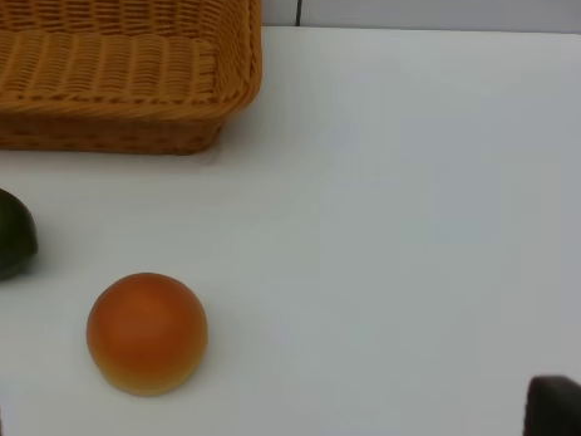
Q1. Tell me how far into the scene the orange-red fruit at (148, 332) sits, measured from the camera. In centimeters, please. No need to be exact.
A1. Approximately 39 cm

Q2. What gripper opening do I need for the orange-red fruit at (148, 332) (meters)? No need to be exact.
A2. Approximately 0.07 m

